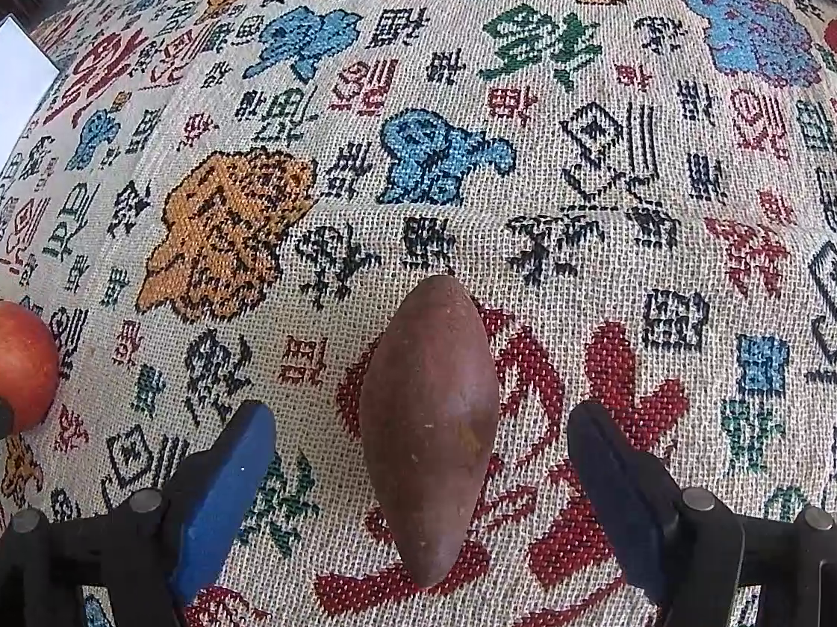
### how wide would u say the brown sweet potato seen at x=431, y=428 is
about 3.8 centimeters

